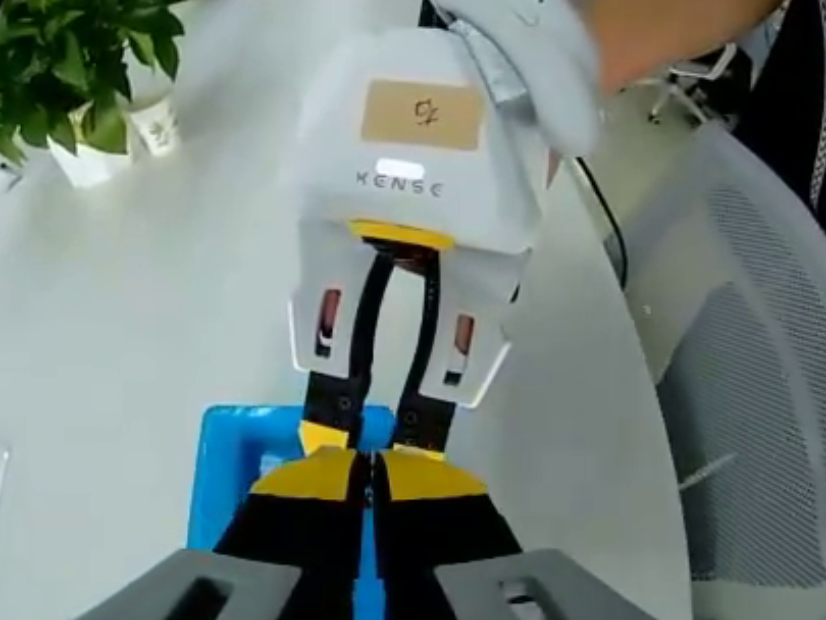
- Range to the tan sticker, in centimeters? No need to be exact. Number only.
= 9
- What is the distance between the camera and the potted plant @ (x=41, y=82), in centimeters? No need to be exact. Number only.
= 36
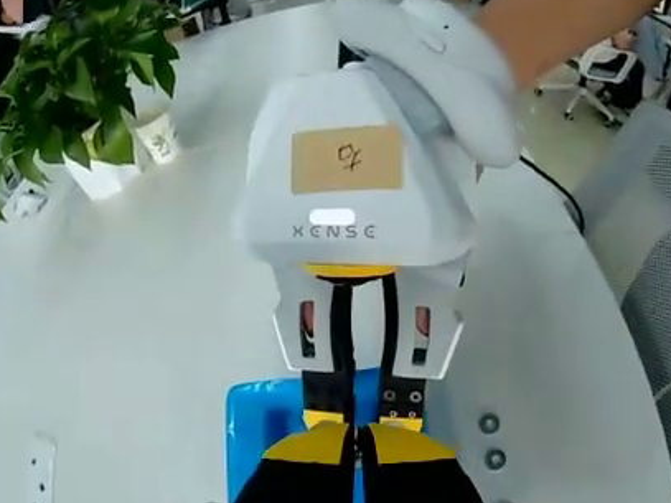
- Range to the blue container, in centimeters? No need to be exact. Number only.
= 23
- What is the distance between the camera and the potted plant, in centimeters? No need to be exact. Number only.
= 32
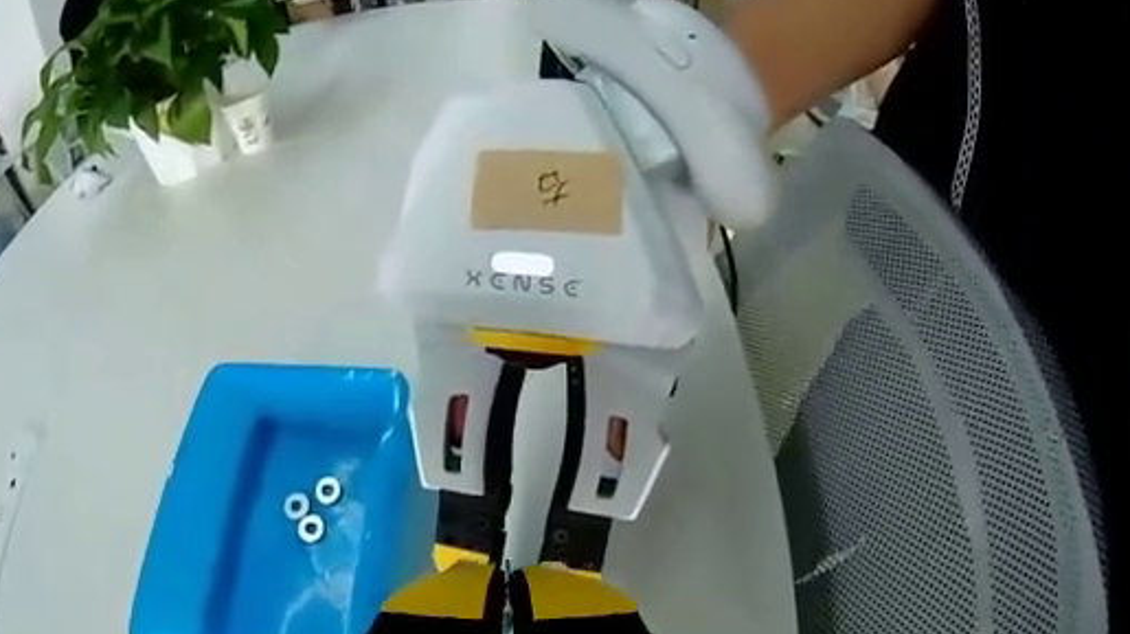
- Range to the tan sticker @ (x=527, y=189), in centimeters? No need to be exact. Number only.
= 7
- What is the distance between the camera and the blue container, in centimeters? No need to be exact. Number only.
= 19
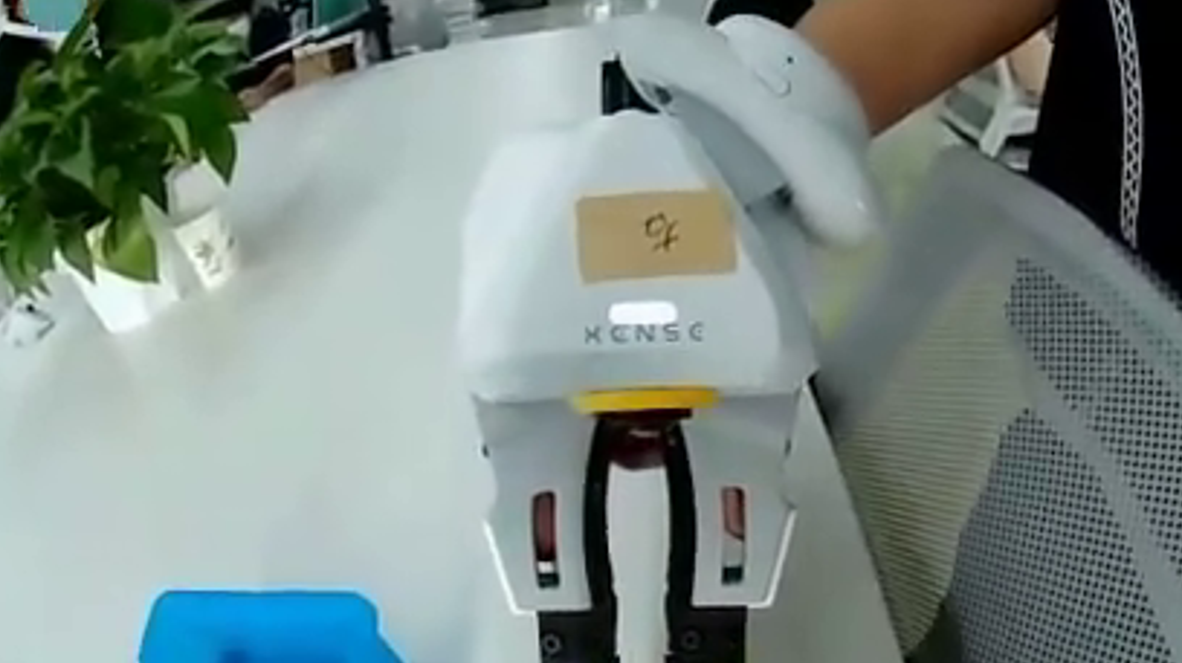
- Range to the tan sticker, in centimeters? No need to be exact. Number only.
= 10
